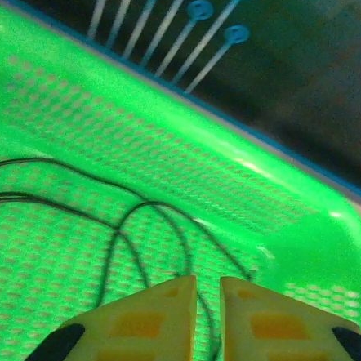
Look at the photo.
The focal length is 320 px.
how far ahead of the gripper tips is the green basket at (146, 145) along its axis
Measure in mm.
roughly 145 millimetres
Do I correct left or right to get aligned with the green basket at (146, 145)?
left
